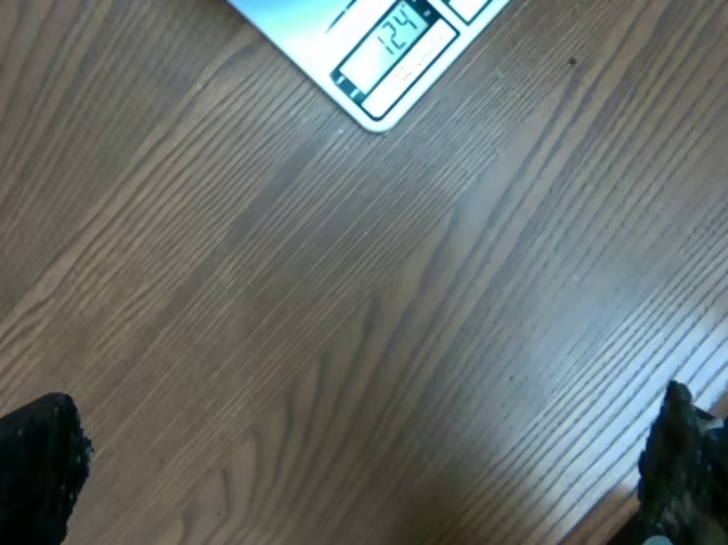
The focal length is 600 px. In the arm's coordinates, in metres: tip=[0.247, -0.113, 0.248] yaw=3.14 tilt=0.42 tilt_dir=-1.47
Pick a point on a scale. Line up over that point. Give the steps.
Scale: at (374, 8)
Where the gripper would land: (392, 260)
Gap right in the image ≈ -0.011 m
Gap up in the image ≈ 0.142 m
Image right, in the arm's axes = (cos(yaw), sin(yaw)) = (cos(3.14), sin(3.14)) = (-1.000, 0.002)
Image up, in the arm's axes = (-sin(yaw), cos(yaw)) = (-0.002, -1.000)
Move = gap right × image right + gap up × image up = -0.011 × (-1.000, 0.002) + 0.142 × (-0.002, -1.000) = (0.011, -0.142) m
Goal = tip + move = (0.247, -0.113) + (0.011, -0.142) = (0.258, -0.255) m
Distance to move = √(0.011² + (-0.142)²) = 0.142 m
Already lined up (within 0.02 m)? 0.142 ≥ 0.02, so no
